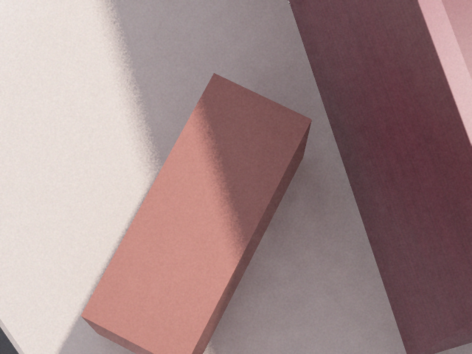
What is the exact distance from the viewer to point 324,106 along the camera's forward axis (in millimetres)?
444

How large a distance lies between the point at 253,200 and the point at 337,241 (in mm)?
61

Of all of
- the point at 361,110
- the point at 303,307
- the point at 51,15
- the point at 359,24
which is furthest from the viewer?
the point at 51,15

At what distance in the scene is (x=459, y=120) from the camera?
10.51 inches

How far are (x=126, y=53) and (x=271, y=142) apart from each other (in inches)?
3.79

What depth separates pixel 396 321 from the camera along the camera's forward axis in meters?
0.419

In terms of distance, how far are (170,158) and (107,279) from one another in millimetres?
51

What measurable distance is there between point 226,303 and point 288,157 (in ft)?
0.215

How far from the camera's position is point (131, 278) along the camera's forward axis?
375 millimetres

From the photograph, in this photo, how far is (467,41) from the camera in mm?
451

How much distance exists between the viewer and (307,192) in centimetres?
43.5

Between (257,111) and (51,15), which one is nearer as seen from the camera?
(257,111)

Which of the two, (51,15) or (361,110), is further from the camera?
(51,15)

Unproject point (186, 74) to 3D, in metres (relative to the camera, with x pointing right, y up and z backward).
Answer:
(-0.021, 0.045, -0.449)

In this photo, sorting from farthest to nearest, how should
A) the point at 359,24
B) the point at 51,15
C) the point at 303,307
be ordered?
the point at 51,15 > the point at 303,307 > the point at 359,24

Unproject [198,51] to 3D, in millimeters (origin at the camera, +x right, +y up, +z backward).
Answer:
(-16, 55, -452)

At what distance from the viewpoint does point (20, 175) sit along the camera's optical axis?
43.7 cm

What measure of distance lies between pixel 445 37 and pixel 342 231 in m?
0.171

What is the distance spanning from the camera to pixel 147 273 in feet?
1.232

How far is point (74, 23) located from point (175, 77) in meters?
0.051

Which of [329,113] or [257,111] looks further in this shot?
[329,113]

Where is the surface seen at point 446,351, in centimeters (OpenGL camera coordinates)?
(8.5, -7.0, -41.7)

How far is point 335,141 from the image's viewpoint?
441 mm
